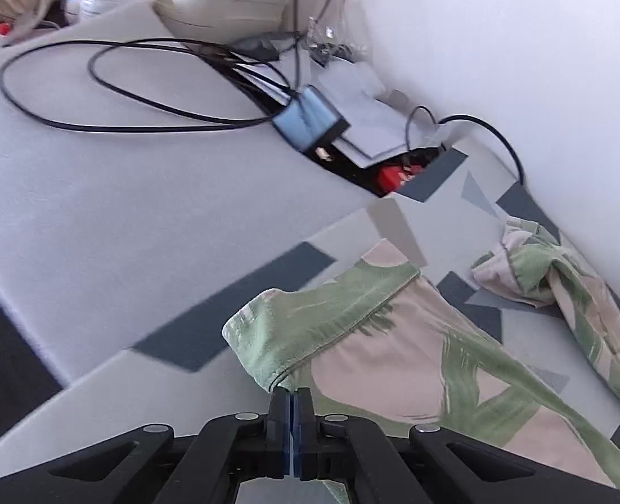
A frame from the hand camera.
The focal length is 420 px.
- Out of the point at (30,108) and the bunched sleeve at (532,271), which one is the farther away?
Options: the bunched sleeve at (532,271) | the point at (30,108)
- the bunched sleeve at (532,271)
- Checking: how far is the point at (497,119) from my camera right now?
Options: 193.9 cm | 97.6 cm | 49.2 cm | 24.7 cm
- 49.2 cm
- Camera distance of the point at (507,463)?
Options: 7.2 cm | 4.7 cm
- 7.2 cm
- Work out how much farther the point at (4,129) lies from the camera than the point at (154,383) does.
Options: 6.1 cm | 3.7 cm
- 6.1 cm
